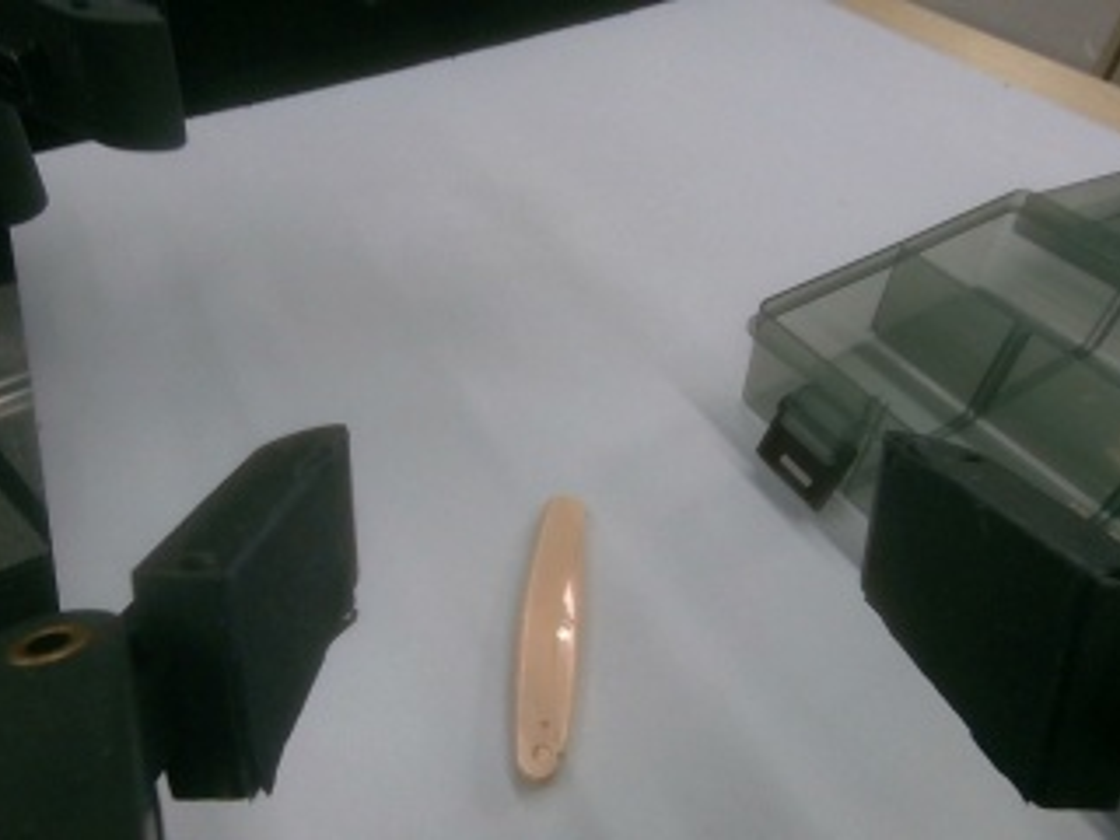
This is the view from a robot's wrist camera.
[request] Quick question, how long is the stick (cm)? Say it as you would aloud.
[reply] Eight centimetres
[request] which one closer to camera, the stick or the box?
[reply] The stick
